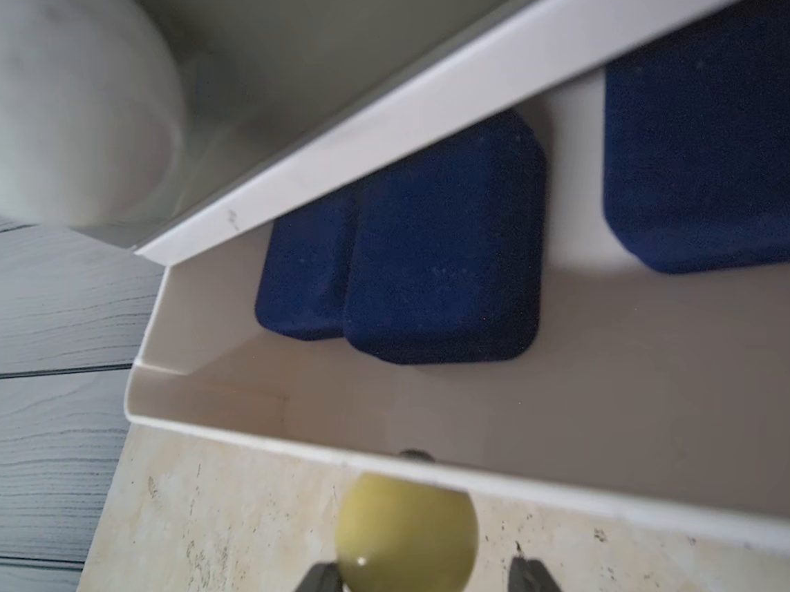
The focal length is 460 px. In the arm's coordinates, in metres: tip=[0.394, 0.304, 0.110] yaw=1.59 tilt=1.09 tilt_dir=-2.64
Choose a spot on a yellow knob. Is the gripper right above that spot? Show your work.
Yellow knob: pixel (405, 555)
Spot straight below the gripper: (430, 566)
Error right in the image ≈ 0.008 m (as if seen from straight overhead; perspective puts the point's pixel left of the landing spot)
Error up in the image ≈ 0.002 m
Image right, in the arm's axes = (cos(yaw), sin(yaw)) = (cos(1.59), sin(1.59)) = (-0.019, 1.000)
Image up, in the arm's axes = (-sin(yaw), cos(yaw)) = (-1.000, -0.019)
Move = error right × image right + error up × image up = 0.008 × (-0.019, 1.000) + 0.002 × (-1.000, -0.019) = (-0.002, 0.008) m
New position = tip + move = (0.394, 0.304) + (-0.002, 0.008) = (0.392, 0.312) m
Distance to move = √((-0.002)² + 0.008²) = 0.008 m
Lined up (within 0.02 m)? 0.008 < 0.02, so yes
